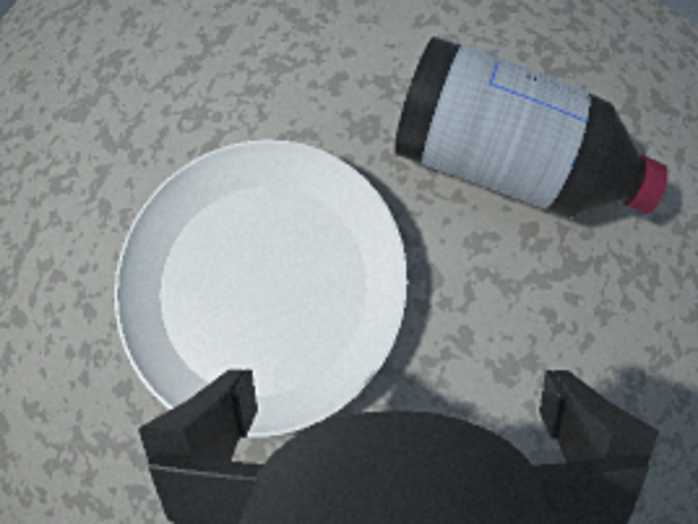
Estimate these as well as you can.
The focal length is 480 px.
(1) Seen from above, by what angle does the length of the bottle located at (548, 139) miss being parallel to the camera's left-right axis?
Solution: 21°
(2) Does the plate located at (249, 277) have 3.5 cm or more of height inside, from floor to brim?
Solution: No
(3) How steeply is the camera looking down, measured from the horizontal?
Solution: 74°
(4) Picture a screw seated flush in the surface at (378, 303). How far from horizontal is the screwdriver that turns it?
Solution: 49°
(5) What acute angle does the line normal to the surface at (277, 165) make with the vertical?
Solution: 43°
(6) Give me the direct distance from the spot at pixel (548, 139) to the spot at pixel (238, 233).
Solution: 16.6 cm
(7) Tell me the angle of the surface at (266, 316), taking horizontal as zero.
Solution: 0°
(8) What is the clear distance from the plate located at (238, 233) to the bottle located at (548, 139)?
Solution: 2.0 cm
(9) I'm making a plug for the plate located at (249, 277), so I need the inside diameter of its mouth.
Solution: 14.9 cm
